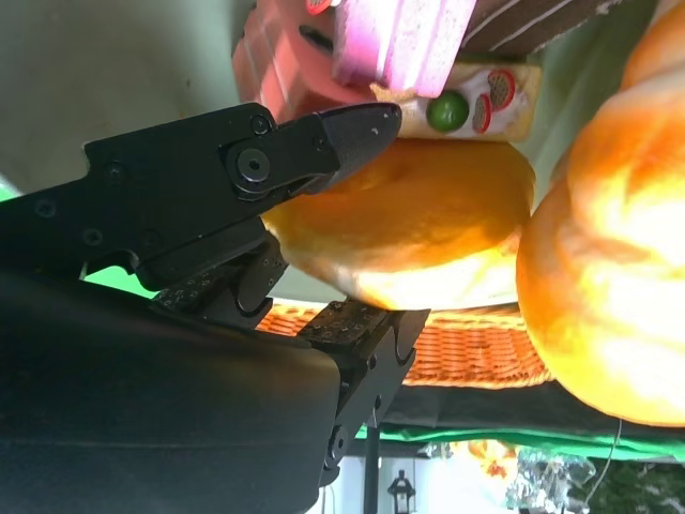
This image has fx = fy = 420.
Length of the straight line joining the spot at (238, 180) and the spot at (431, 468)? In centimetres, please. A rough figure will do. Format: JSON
{"answer_cm": 182}
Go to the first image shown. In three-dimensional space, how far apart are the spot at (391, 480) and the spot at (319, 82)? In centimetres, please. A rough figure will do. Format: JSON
{"answer_cm": 156}
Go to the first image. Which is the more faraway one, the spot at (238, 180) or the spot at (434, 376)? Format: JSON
{"answer": "spot at (434, 376)"}
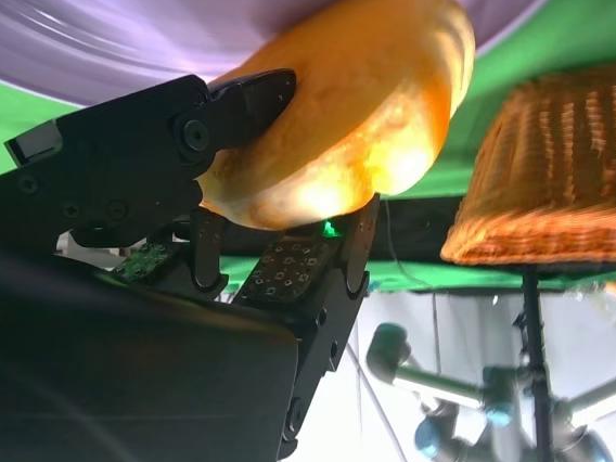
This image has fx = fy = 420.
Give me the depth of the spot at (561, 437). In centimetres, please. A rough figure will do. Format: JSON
{"answer_cm": 139}
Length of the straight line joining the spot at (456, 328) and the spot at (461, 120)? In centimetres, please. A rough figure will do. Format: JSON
{"answer_cm": 164}
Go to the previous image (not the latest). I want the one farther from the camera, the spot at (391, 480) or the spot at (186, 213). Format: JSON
{"answer": "spot at (391, 480)"}
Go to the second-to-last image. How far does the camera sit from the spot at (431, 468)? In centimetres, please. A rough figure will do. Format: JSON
{"answer_cm": 164}
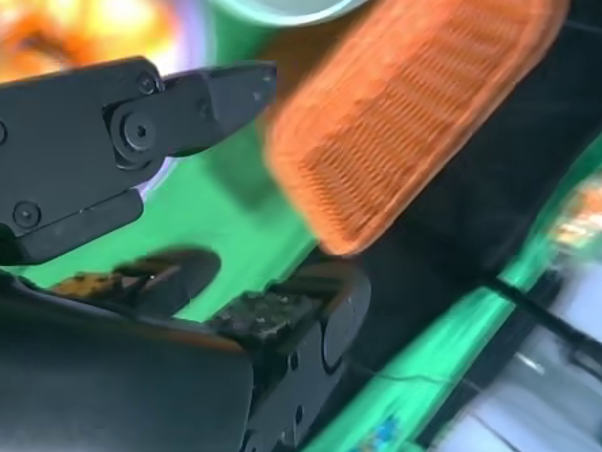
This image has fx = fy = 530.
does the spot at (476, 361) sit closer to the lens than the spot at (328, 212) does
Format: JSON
{"answer": false}
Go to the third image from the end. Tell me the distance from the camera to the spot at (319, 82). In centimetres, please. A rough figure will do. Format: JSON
{"answer_cm": 12}
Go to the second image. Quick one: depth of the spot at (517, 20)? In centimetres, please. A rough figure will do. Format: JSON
{"answer_cm": 14}
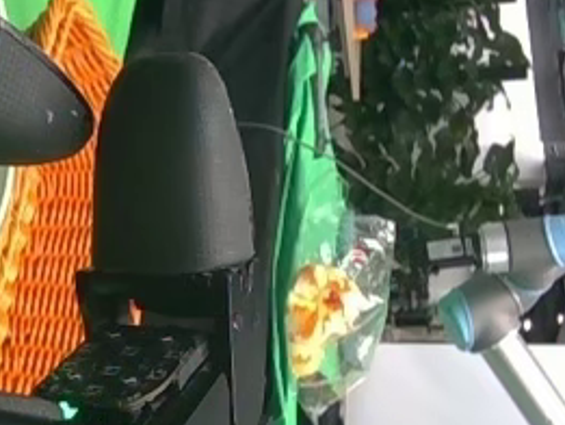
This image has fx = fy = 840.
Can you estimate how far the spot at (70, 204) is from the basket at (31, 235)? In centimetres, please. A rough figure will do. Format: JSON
{"answer_cm": 4}
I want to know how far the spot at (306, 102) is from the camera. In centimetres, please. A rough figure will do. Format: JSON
{"answer_cm": 124}
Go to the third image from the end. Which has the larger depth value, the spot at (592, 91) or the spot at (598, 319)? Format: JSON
{"answer": "spot at (598, 319)"}
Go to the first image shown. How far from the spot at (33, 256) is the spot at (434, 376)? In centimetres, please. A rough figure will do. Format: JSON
{"answer_cm": 36}
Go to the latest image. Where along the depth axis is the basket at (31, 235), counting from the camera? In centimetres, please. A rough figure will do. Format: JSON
{"answer_cm": 55}
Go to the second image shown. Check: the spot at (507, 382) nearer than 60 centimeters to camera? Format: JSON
{"answer": false}
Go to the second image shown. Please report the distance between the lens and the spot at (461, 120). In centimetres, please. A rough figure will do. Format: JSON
{"answer_cm": 26}
